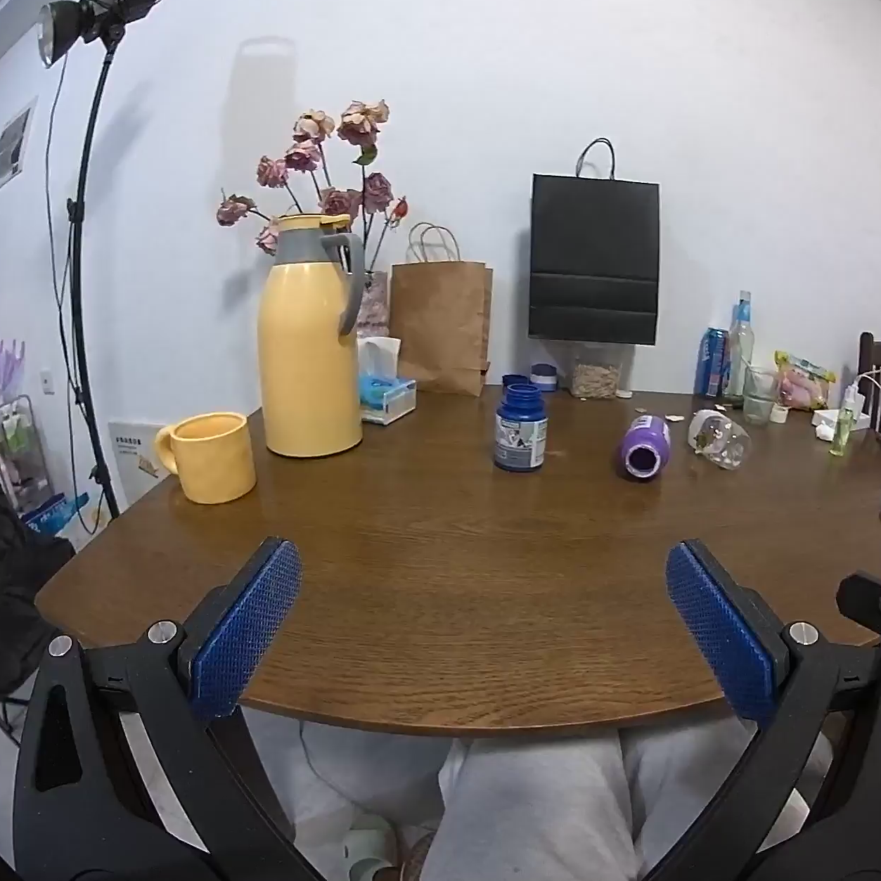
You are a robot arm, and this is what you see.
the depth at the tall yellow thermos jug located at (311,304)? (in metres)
0.475 metres or so.
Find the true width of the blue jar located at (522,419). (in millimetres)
That'd be about 61 millimetres.
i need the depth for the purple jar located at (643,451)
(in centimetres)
Close to 50.0 centimetres.
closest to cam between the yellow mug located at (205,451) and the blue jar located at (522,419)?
The yellow mug is nearer.
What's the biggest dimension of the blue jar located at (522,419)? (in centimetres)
I'd say 10.6 centimetres.
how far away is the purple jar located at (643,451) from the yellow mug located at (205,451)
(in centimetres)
They're about 49.5 centimetres apart.
